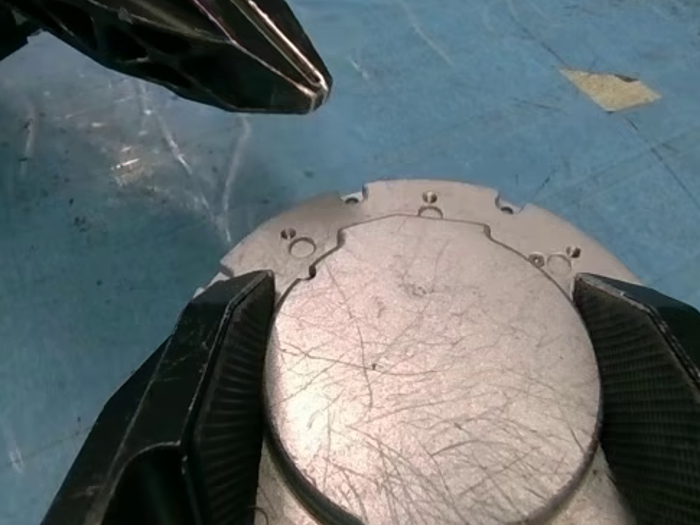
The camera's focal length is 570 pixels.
### between the surface at (403, 113) and the surface at (673, 287) which is further from camera
the surface at (403, 113)

### Of the surface at (491, 152) and the surface at (464, 195), which one is farther from the camera?
the surface at (491, 152)

### Given the surface at (352, 93) and the surface at (228, 514), return the one closer to the camera.
the surface at (228, 514)

### Estimate how far from the lens the surface at (479, 68) is. Answer in meters.
0.212 m

### Kindly provide the distance between the surface at (479, 68) and the surface at (673, 287). Answer in meters.
0.105 m

